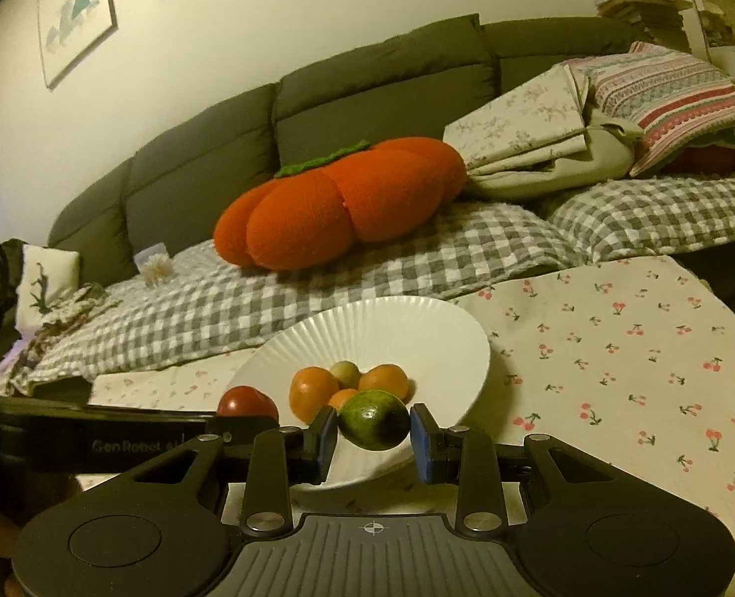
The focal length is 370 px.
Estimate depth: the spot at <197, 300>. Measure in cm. 47.0 cm
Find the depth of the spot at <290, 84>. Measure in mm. 910 mm
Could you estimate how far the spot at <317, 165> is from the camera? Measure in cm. 46.5 cm
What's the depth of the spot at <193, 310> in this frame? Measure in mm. 460 mm
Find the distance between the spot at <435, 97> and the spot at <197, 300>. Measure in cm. 67.5 cm
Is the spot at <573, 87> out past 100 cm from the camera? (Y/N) N
